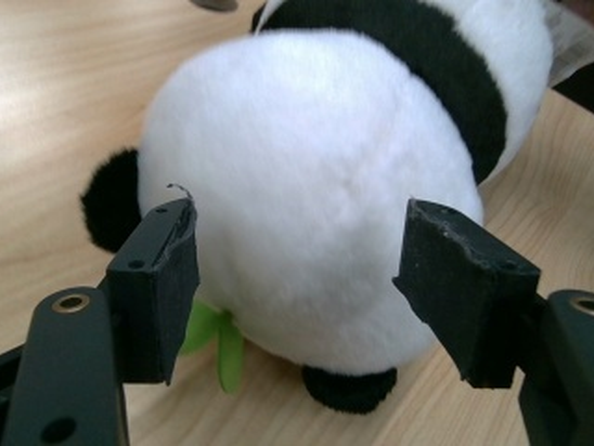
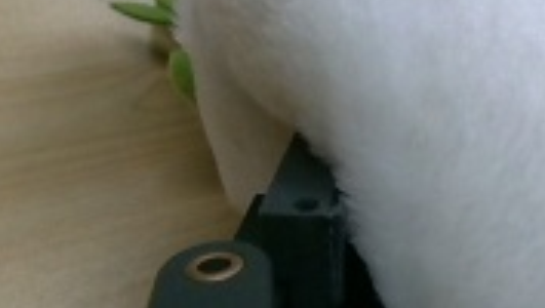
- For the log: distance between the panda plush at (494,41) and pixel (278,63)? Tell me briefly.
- Straight line: 2.8 centimeters.
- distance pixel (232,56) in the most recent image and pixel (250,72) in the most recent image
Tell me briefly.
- That's roughly 0.4 centimeters.
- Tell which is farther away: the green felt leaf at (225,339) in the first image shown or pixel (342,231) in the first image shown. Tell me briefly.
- It would be the green felt leaf at (225,339) in the first image shown.
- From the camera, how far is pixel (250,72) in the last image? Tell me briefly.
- I'd estimate 9.4 centimeters.
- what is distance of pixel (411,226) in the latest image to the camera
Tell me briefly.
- Roughly 8.0 centimeters.
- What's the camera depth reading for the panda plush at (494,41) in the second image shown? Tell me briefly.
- Close to 7.4 centimeters.
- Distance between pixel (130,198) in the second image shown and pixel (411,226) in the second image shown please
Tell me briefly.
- They're about 11.9 centimeters apart.
